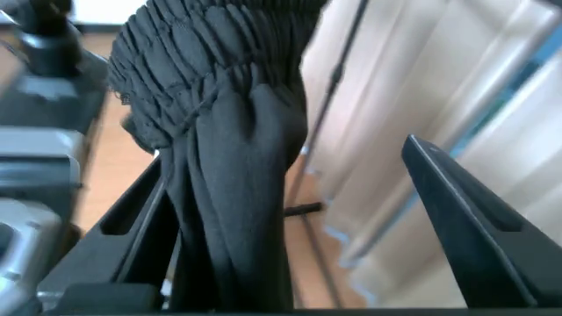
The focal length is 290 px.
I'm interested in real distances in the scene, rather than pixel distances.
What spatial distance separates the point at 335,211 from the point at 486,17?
970 mm

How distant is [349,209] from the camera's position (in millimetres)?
1228

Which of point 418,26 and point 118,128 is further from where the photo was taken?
point 118,128

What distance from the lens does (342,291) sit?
1221mm

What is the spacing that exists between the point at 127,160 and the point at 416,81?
1.360 m

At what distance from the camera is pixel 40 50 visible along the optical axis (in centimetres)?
45.0

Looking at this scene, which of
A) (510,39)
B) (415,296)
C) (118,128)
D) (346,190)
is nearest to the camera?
(510,39)

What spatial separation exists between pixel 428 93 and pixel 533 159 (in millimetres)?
280

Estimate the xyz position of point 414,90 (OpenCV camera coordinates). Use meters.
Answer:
(0.383, -0.188, 0.782)

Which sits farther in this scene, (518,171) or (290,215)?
(290,215)

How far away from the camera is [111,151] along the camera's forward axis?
1469 millimetres

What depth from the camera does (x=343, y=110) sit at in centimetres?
114.4

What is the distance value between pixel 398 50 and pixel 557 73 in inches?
15.59

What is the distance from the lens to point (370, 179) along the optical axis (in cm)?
104.9

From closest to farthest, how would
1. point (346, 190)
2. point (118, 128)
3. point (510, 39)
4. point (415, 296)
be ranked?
point (510, 39), point (415, 296), point (346, 190), point (118, 128)

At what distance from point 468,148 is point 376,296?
2.573ft

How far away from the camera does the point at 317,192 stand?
152.1 cm

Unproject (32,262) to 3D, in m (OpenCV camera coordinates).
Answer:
(-0.288, 0.122, 0.329)

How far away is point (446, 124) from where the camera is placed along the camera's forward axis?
27.80 inches

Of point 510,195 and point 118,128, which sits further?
point 118,128

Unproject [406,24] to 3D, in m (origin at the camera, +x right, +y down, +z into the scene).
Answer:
(0.355, -0.371, 0.773)

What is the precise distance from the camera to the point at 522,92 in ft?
1.762

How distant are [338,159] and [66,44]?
1017mm
